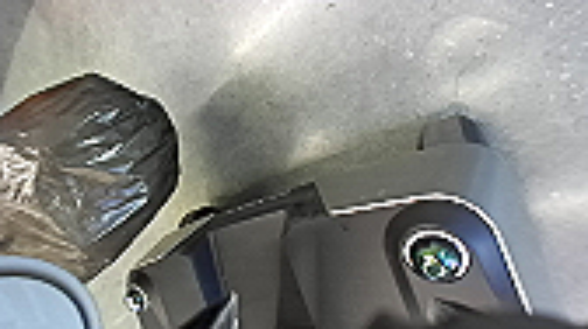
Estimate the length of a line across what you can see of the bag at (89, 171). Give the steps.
Actual size ≈ 30.8 cm
Opposite edges: (89, 75), (89, 278)
Size in pixels = 278 - 75 = 203 px
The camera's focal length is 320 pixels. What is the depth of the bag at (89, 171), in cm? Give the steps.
Depth = focal length × actual size / size in pixels = 320 × 30.8 / 203 = 48.6 cm
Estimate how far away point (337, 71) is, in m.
0.573
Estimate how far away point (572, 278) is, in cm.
49.2
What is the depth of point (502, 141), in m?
0.484
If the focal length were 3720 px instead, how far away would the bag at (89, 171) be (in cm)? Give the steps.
Depth = focal length × actual size / size in pixels = 3720 × 30.8 / 203 = 564.4 cm
